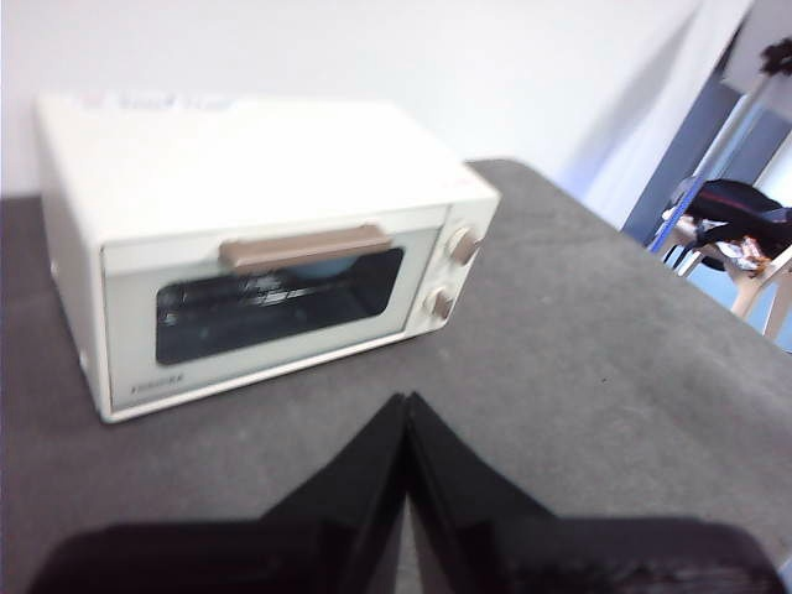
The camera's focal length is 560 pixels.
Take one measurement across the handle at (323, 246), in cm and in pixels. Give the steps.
True size ≈ 13.2 cm
Edges: (221, 259), (390, 238)
Apparent size = √((390 - 221)² + (259 - 238)²) = 170 px
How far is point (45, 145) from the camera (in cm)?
42.1
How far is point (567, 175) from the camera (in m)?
1.28
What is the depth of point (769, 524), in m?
0.59
